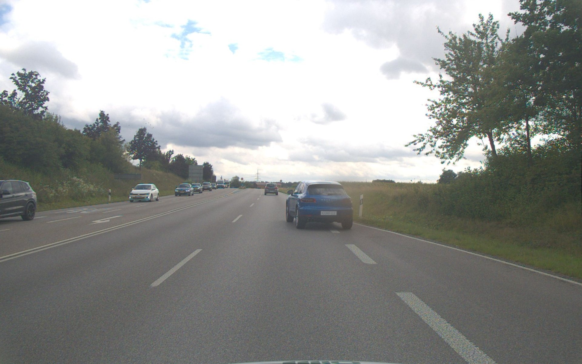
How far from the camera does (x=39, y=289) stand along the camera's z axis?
7096 millimetres

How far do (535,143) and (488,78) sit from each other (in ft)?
11.1

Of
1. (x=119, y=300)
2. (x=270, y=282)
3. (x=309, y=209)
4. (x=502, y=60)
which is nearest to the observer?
(x=119, y=300)

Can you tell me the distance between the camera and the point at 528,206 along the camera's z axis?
53.2 ft

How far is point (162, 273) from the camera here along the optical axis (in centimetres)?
827

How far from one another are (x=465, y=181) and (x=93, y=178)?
1501 inches

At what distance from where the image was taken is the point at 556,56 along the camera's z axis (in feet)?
52.2

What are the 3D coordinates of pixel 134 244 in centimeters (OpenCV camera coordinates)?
(-402, 155, 1220)

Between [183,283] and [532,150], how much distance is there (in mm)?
17464

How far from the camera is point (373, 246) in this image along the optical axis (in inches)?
468

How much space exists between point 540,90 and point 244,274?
47.5 feet

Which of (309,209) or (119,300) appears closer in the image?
(119,300)

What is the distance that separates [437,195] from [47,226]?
1594 centimetres

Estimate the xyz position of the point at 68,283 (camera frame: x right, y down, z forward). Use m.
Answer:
(-3.45, 1.52, 7.45)

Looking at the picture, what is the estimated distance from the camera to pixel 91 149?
54.1 m

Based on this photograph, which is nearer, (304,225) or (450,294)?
(450,294)

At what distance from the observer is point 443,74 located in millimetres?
22429

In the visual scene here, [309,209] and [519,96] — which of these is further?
[519,96]

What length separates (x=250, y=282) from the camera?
24.7 feet

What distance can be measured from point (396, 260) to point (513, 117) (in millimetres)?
10601

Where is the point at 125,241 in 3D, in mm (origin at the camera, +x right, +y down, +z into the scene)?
(-4507, 1576, 12936)

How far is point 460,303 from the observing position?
247 inches

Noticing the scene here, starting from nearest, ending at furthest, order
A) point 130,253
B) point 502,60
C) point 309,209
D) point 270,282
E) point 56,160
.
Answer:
1. point 270,282
2. point 130,253
3. point 309,209
4. point 502,60
5. point 56,160
